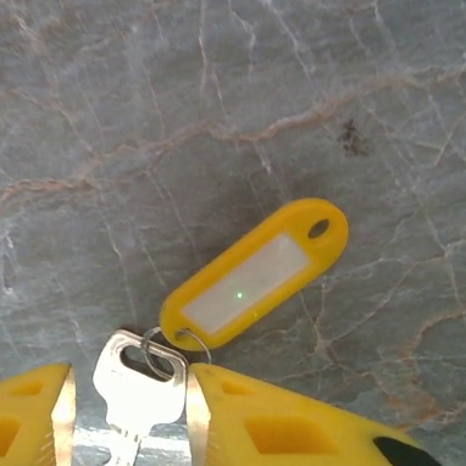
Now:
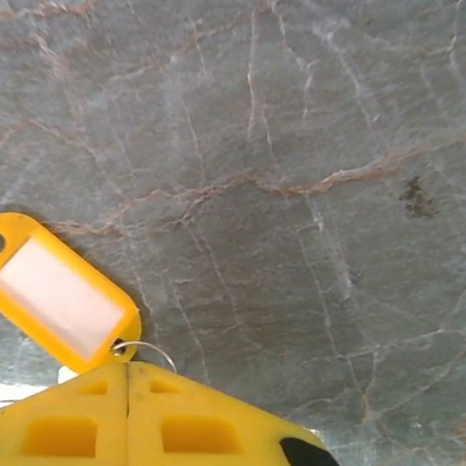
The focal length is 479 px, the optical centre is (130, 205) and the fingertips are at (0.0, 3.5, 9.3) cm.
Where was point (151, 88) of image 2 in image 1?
[116, 55]
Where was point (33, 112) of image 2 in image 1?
[14, 83]
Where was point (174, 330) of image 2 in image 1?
[141, 272]
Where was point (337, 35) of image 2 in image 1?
out of view
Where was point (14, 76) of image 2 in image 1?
out of view
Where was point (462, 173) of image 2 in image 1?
[392, 114]
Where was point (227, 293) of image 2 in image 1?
[187, 235]
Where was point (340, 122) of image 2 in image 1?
[282, 75]
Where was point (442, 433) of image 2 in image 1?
[387, 357]
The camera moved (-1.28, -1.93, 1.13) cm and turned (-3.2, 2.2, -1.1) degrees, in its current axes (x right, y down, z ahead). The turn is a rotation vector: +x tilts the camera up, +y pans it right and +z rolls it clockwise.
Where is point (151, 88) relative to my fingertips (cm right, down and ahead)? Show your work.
Match in image 1: (116, 55)
Lens distortion: small
Corrected for the turn = (116, 55) rotated by (3.2, -2.2, 1.1) degrees = (100, 24)
Shift in y = 24 - 88 = -64 px
Pixels from centre = 24 - 205 = -181 px
Depth = (focal length * move down - pixels from centre * move ahead) / shift = (479 * (-1.93) - (-181) * 1.13) / (-64) = (-924.47 - (-204.53)) / (-64) = -719.94 / (-64) = 11.2 cm
Right of the camera = (x - centre x) * depth / focal length = (151 - 130) * 11.2 / 479 = 0.5 cm
Down from the camera = (y - centre y) * depth / focal length = (88 - 205) * 11.2 / 479 = -2.7 cm
Offset = (right, down, depth) - fingertips = (0.5, -2.7, 11.2) - (0.0, 3.5, 9.3) = (0.5, -6.2, 1.9) cm
Would closing now pinch that exact spot? no
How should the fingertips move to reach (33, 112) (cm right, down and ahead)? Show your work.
Match in image 1: (14, 83)
Lens distortion: small
Corrected for the turn = (14, 83) rotated by (3.2, -2.2, 1.1) degrees = (-5, 50)
Shift in y = 50 - 112 = -62 px
Pixels from centre = 50 - 205 = -155 px
Depth = (focal length * move down - pixels from centre * move ahead) / shift = (479 * (-1.93) - (-155) * 1.13) / (-62) = (-924.47 - (-175.15)) / (-62) = -749.32 / (-62) = 12.1 cm
Right of the camera = (x - centre x) * depth / focal length = (33 - 130) * 12.1 / 479 = -2.5 cm
Down from the camera = (y - centre y) * depth / focal length = (112 - 205) * 12.1 / 479 = -2.3 cm
Offset = (right, down, depth) - fingertips = (-2.5, -2.3, 12.1) - (0.0, 3.5, 9.3) = (-2.5, -5.8, 2.8) cm
Would closing now pinch that exact spot? no
